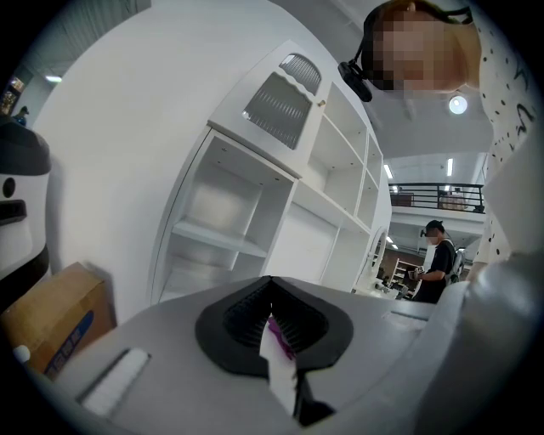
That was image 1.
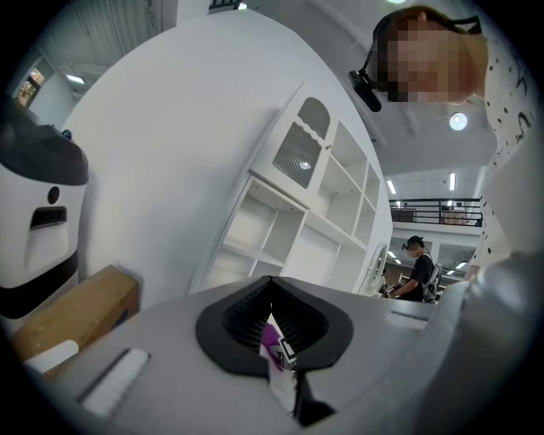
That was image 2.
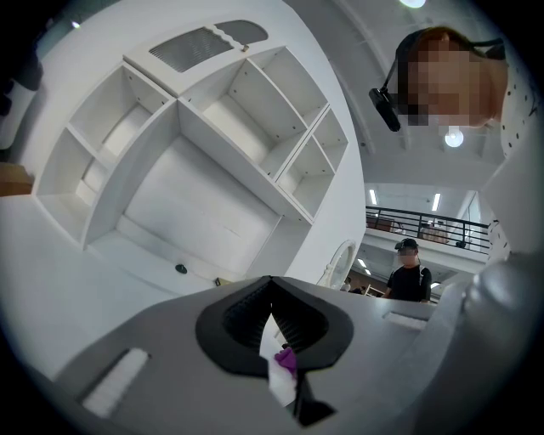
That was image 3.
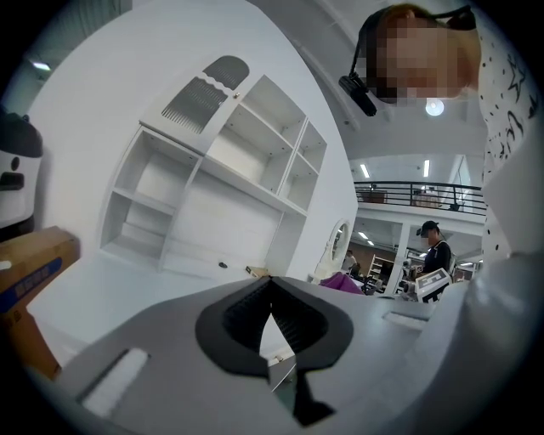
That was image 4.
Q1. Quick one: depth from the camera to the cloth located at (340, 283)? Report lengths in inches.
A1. It's 8.3 in away.

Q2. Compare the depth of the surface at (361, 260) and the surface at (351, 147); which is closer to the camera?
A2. The surface at (351, 147) is closer to the camera.

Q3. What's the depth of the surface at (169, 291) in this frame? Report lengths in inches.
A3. It's about 12.8 in away.

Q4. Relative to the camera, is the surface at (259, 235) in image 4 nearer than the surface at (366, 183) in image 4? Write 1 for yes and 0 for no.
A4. 1

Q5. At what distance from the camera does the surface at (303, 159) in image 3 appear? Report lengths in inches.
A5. Its depth is about 26.9 in.

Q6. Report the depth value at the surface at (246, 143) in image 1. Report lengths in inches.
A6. 11.3 in, roughly.

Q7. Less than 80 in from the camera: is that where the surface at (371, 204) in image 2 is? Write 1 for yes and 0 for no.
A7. 1

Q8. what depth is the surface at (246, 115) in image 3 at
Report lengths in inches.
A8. Somewhere near 22.0 in.

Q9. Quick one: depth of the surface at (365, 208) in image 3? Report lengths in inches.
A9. About 68.3 in.

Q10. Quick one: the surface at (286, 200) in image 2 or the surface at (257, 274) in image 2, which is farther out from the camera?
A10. The surface at (257, 274) in image 2 is the more distant one.

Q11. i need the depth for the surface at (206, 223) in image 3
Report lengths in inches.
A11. Roughly 21.9 in.

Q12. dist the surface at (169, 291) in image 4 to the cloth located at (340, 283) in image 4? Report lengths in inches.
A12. About 19.9 in, straight-line.

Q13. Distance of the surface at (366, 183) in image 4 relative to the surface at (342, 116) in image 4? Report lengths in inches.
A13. 100.5 in

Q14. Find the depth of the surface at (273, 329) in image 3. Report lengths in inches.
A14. Approximately 37.4 in.

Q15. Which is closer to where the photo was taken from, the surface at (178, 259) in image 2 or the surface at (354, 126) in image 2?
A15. The surface at (178, 259) in image 2 is closer to the camera.

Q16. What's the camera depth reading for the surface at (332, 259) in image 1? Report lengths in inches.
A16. Around 33.9 in.

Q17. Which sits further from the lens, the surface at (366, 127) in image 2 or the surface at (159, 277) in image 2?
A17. I'd go with the surface at (366, 127) in image 2.

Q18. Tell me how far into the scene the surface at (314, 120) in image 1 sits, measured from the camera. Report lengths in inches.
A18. It's about 14.7 in away.

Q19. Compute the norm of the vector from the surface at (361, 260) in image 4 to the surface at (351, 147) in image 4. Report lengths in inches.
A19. They're about 253.0 in apart.

